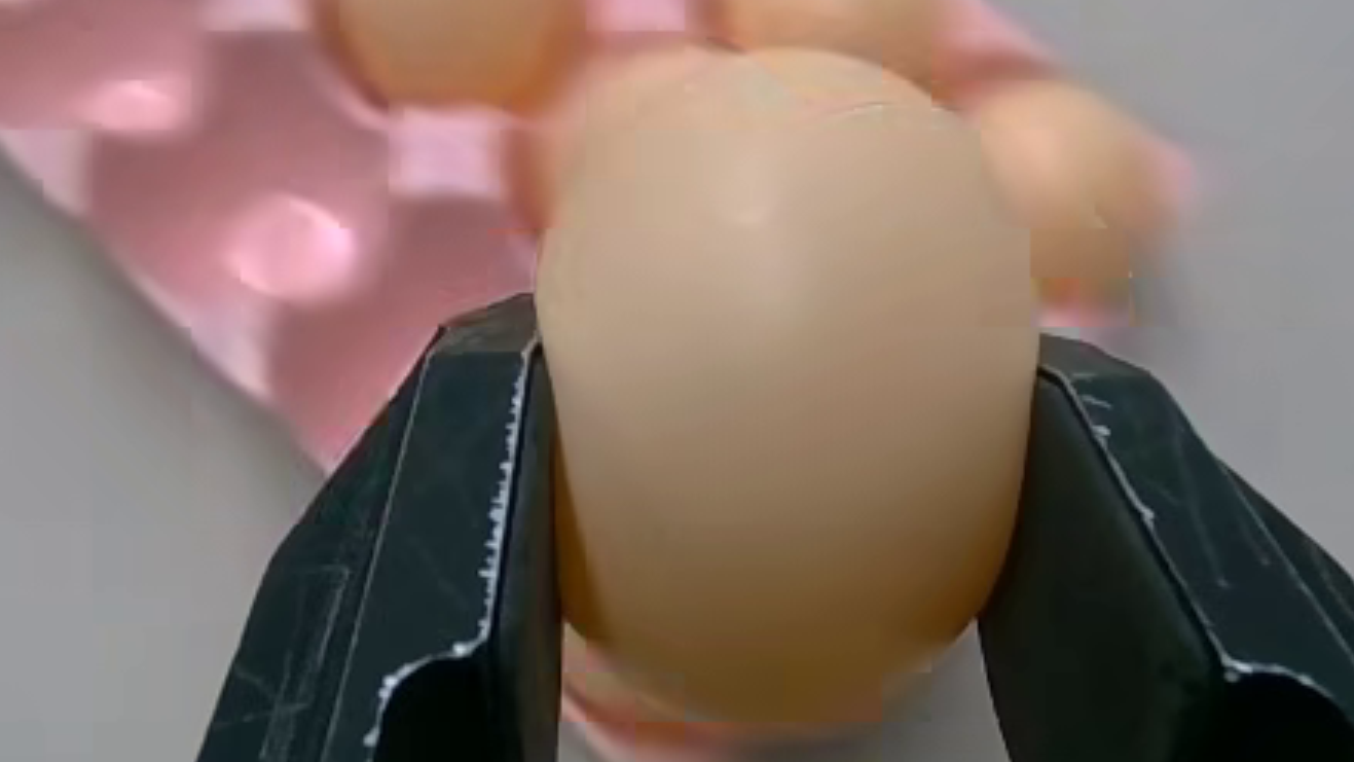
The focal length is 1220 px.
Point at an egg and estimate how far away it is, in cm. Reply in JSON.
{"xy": [784, 294], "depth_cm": 7.7}
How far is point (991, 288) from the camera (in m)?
0.082
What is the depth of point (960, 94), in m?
0.215
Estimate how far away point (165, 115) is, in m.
0.221
